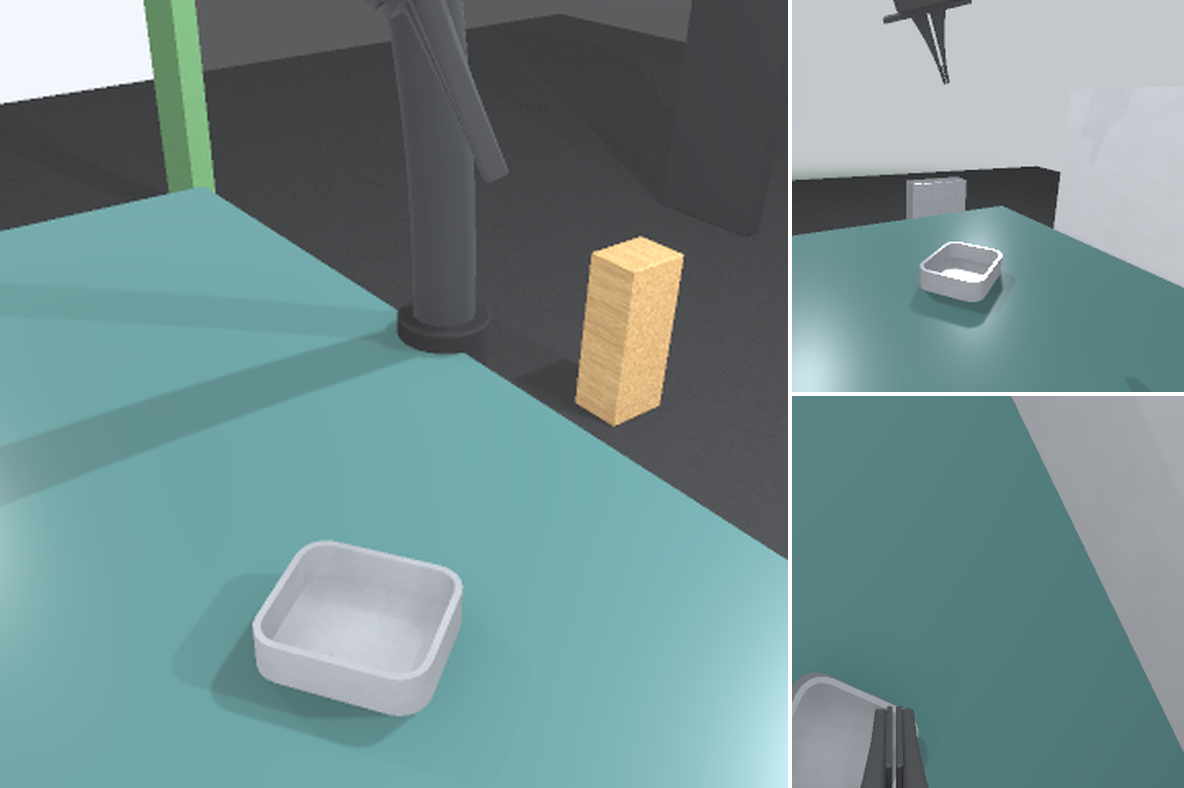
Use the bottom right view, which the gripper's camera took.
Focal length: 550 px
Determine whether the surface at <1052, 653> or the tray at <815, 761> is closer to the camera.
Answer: tray at <815, 761>
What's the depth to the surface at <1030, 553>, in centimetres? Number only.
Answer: 48.8
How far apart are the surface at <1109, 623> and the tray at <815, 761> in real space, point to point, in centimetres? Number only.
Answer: 28.5
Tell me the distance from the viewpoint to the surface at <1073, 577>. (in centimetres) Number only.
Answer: 50.7
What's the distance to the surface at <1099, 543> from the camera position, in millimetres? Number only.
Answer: 870
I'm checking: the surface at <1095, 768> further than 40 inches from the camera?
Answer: No
